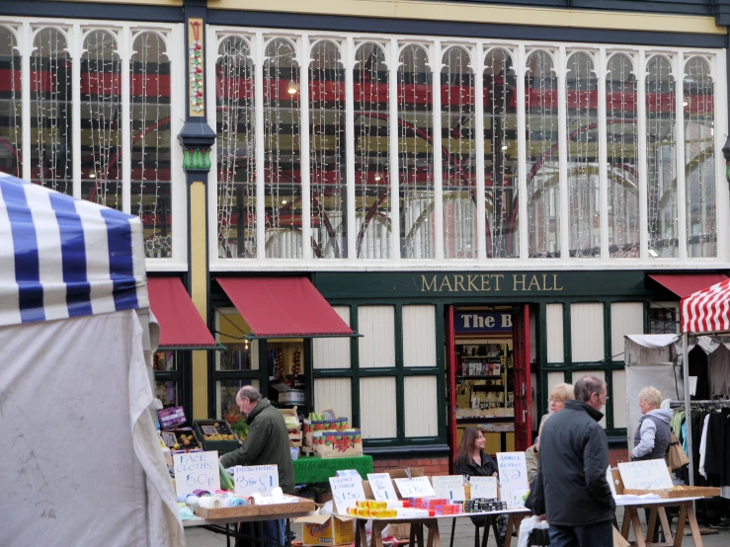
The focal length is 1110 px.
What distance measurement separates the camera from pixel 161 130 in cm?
1499

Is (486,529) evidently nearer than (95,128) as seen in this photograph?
Yes

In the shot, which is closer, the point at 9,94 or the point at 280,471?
the point at 280,471

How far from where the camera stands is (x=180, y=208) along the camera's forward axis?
14930 millimetres

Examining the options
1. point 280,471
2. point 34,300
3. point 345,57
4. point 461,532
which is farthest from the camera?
point 345,57

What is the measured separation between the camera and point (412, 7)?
15703 mm

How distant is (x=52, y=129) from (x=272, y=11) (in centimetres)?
337

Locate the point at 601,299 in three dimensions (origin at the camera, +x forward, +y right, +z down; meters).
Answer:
(16.14, 3.42, 0.38)

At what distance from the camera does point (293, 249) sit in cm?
1534

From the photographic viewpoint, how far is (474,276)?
15727mm

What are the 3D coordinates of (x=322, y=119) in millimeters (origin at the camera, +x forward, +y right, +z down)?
(15523, -593, -2143)

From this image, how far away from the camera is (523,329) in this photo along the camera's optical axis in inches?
638

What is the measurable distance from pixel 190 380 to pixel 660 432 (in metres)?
6.14

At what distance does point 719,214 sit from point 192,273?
312 inches

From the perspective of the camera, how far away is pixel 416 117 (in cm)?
1586

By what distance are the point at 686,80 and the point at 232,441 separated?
8769 millimetres

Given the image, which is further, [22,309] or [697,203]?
[697,203]

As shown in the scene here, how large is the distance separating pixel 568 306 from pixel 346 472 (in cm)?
633

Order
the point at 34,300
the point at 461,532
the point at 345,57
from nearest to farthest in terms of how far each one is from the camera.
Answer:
the point at 34,300 < the point at 461,532 < the point at 345,57

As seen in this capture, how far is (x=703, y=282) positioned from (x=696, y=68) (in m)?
3.30

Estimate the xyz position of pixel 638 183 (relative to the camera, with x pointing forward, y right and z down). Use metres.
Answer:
(16.56, 4.07, -1.35)

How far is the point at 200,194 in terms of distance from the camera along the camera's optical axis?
48.7 feet

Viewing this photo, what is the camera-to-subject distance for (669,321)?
16500 mm
